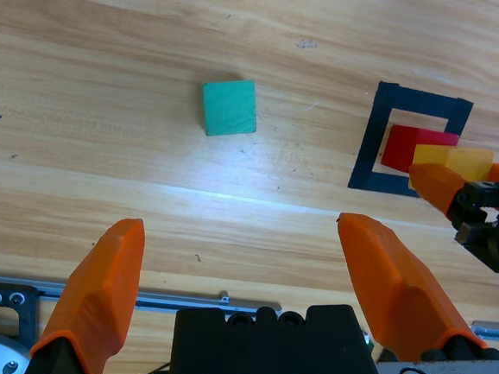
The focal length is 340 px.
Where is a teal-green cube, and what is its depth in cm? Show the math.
Location: (230, 107)
Opposite edges: (227, 81), (231, 134)
Span in the image = √((231 - 227)² + (134 - 81)²) = 53 px
Actual span ≈ 4.0 cm
Depth = focal length × actual span / span in the image = 340 × 4.0 / 53 = 25.7 cm
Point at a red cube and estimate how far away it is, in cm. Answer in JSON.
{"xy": [413, 143], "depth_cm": 29.8}
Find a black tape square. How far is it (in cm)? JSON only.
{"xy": [374, 139], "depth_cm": 32.9}
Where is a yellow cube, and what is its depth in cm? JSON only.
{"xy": [457, 161], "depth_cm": 26.1}
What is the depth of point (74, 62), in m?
0.278
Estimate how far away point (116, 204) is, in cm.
32.2
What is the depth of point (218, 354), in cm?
6.4
